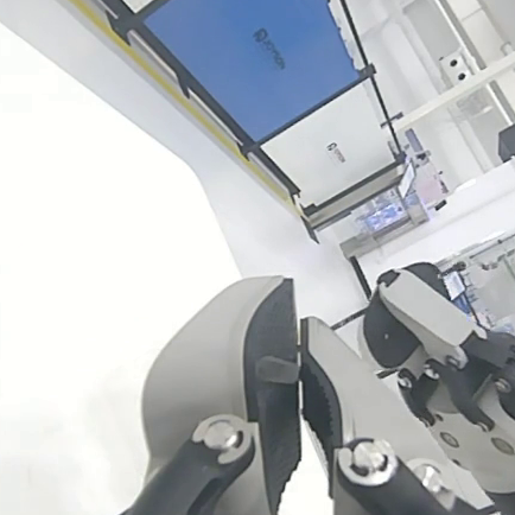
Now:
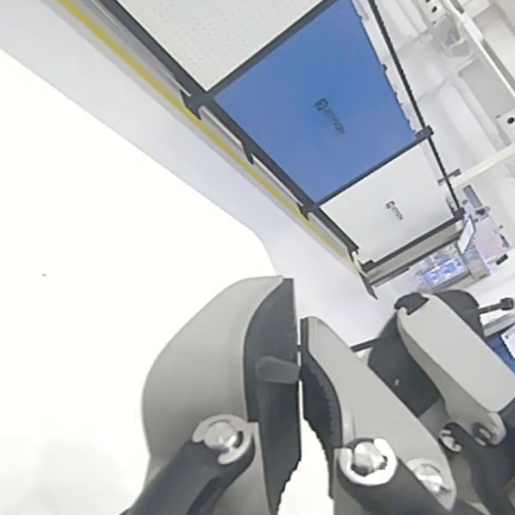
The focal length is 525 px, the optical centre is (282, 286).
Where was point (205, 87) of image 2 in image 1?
[134, 8]
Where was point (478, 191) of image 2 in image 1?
[420, 135]
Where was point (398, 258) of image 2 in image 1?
[339, 202]
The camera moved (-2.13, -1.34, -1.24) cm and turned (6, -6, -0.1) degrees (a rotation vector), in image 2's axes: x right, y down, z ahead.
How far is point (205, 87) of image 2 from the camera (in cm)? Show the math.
Match in image 1: (134, 8)
Lens distortion: small
With the camera's turn undone = (134, 8) rotated by (-6, 6, 0.1) degrees = (198, 80)
Shift in x = 198 − 205 = -7 px, too small to triangulate
Depth ≈ 200.9 cm
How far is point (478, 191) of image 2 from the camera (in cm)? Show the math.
Match in image 1: (420, 135)
Lens distortion: small
With the camera's turn undone = (420, 135) rotated by (-6, 6, 0.1) degrees = (477, 189)
Shift in y = 189 − 191 = -2 px, too small to triangulate
Depth ≈ 438.3 cm
